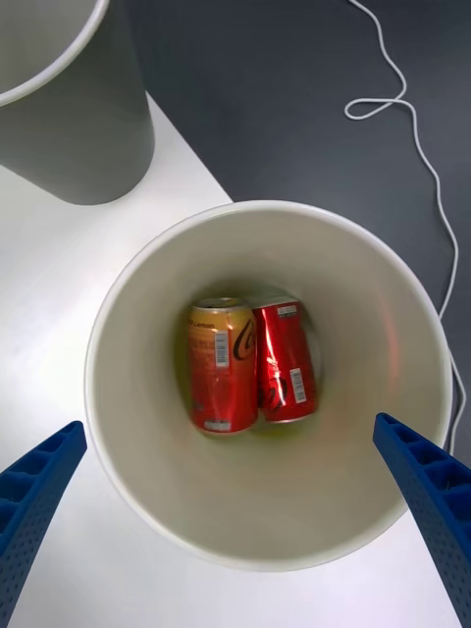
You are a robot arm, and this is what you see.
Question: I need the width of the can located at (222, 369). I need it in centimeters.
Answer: Roughly 6.0cm

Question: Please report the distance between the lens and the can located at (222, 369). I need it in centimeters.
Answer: Roughly 33.6cm

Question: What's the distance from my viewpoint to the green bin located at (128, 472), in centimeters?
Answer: Roughly 22.6cm

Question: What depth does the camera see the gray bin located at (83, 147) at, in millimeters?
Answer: Roughly 320mm

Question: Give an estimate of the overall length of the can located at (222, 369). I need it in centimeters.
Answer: Roughly 12.0cm

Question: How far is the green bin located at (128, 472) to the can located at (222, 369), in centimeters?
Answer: Roughly 13.0cm

